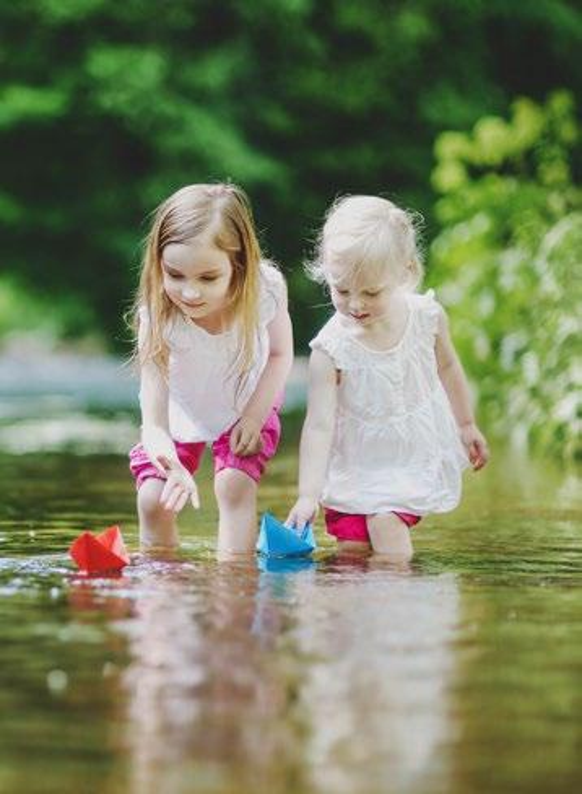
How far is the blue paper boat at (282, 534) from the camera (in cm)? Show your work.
Edge pixels: (256, 544), (316, 544)
Actual size: about 13.5 cm
Size in the image = 316 - 256 = 60 px
Focal length: about 2120 px
Distance from the camera = focal length * actual size / size in the image = 2120 * 13.5 / 60 = 477.0 cm
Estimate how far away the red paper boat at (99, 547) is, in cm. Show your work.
Edge pixels: (71, 558), (125, 546)
Actual size: about 11.8 cm
Size in the image = sqrt((125 - 71)^2 + (558 - 546)^2) = 55 px
Distance from the camera = focal length * actual size / size in the image = 2120 * 11.8 / 55 = 454.8 cm
